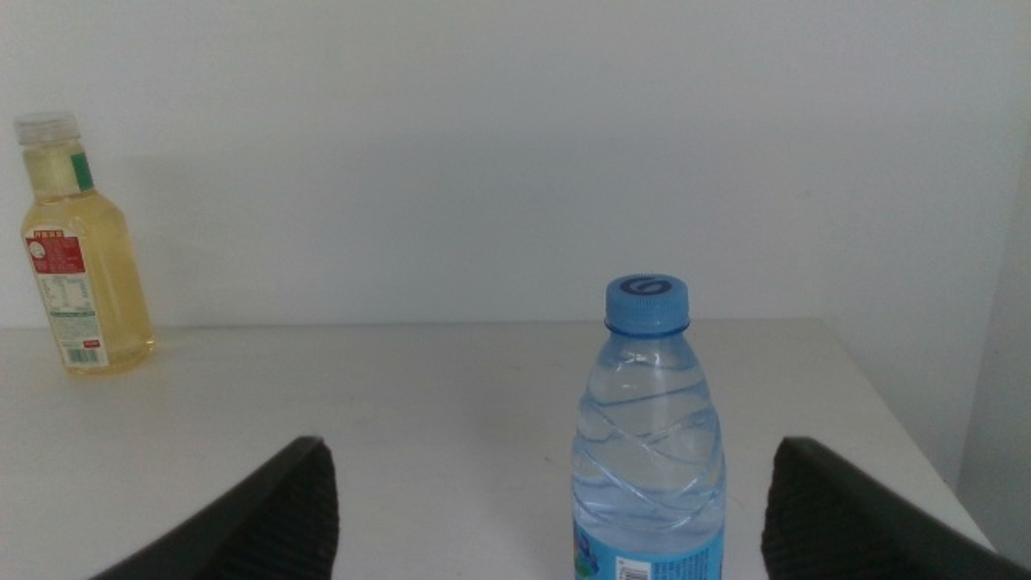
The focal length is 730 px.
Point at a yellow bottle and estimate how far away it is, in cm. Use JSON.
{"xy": [81, 248], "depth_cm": 55.8}
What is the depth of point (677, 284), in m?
0.278
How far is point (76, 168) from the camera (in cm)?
56.1
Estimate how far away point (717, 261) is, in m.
0.638
